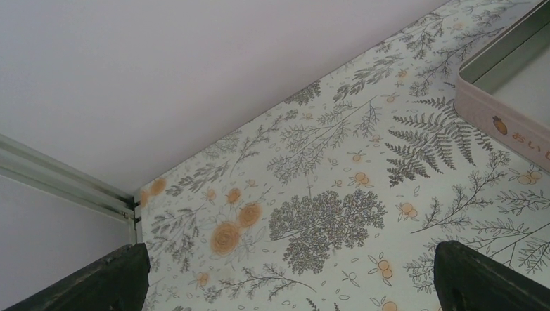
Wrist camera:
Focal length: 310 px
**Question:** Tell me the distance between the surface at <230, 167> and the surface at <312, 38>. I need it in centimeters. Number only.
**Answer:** 20.7

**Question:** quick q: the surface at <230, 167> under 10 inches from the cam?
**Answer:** No

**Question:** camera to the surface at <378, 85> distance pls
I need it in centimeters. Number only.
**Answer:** 38.7

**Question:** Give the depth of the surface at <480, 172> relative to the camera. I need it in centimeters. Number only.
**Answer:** 28.7

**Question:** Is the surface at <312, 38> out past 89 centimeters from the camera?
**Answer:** No

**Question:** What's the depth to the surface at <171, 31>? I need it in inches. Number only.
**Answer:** 13.4

